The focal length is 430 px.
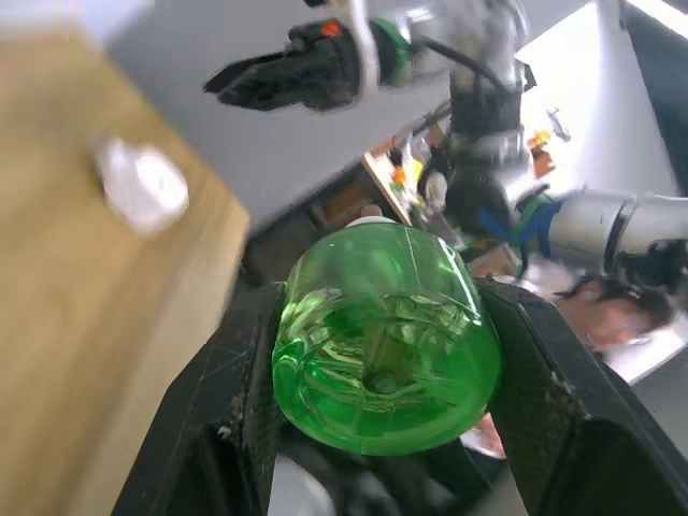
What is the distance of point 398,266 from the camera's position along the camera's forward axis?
0.08 m

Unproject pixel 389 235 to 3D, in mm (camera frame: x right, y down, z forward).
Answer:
(10, -4, 91)

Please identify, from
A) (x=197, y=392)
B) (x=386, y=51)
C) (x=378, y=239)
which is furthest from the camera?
(x=386, y=51)

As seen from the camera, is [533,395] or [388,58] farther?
[388,58]

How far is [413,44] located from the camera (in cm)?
31.3

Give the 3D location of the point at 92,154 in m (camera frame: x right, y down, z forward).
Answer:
(-0.230, -0.093, 0.385)

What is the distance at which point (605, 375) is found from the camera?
0.06m

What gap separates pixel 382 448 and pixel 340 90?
0.896ft

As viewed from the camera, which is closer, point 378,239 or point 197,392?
point 197,392

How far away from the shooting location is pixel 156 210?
1.199 feet

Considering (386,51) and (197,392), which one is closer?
(197,392)

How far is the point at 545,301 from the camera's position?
77 millimetres

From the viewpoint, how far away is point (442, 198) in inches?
15.00

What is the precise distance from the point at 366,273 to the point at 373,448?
3.4 cm

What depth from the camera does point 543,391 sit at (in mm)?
63

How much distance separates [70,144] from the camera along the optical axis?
14.47 inches

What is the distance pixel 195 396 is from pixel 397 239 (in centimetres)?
5.0

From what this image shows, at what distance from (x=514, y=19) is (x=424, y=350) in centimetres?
33.4

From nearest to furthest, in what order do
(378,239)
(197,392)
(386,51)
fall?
(197,392)
(378,239)
(386,51)

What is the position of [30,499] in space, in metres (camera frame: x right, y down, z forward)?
(-0.160, 0.126, 0.214)

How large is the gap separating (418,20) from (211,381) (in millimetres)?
324

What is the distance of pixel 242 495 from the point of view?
0.208ft

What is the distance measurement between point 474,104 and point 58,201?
33.7cm
